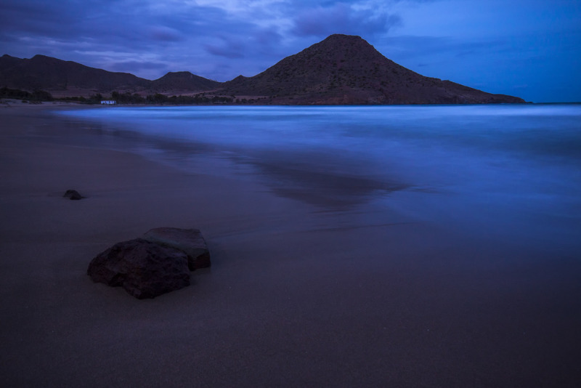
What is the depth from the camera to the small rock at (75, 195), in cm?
405.5
